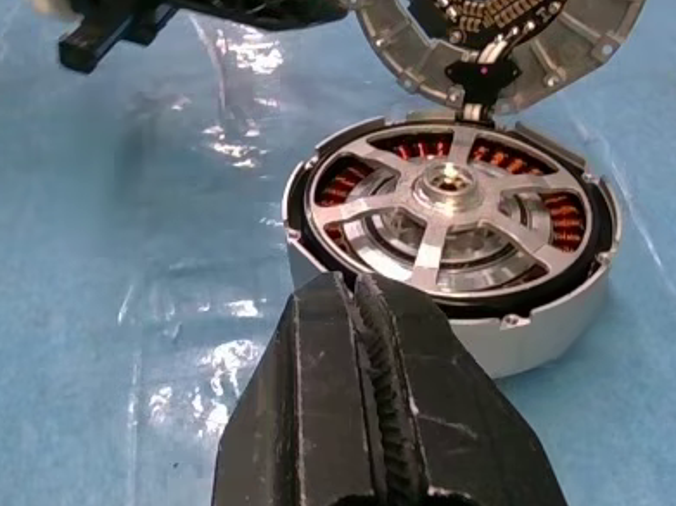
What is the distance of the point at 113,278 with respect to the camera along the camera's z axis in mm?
223

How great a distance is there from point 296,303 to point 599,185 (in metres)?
0.14

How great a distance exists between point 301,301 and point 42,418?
13.4cm

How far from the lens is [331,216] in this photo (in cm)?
19.0

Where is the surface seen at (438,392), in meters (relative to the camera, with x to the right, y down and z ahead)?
(0.010, 0.014, 0.070)

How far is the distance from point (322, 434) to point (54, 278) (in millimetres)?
184

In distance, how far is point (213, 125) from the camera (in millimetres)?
285

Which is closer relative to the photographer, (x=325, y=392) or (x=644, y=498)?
(x=325, y=392)

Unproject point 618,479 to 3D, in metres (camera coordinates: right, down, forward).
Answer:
(0.067, 0.055, 0.173)

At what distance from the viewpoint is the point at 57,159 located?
0.27m

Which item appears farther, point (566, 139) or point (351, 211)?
point (566, 139)

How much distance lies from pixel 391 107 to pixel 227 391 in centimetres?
15.0

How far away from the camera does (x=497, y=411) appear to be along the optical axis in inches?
2.76

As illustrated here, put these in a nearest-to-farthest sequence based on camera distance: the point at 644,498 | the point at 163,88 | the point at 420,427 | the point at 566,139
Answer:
the point at 420,427
the point at 644,498
the point at 566,139
the point at 163,88

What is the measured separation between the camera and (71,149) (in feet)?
0.91

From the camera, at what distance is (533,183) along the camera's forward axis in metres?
0.20

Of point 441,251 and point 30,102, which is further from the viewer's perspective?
point 30,102

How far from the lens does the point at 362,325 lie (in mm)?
83

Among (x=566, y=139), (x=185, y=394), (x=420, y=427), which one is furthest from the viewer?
(x=566, y=139)

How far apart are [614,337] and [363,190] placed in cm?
8.3

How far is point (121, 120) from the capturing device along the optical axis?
0.29 meters

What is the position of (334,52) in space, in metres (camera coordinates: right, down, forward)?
(-0.002, -0.095, 0.323)

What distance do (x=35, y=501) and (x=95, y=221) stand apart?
0.349 feet
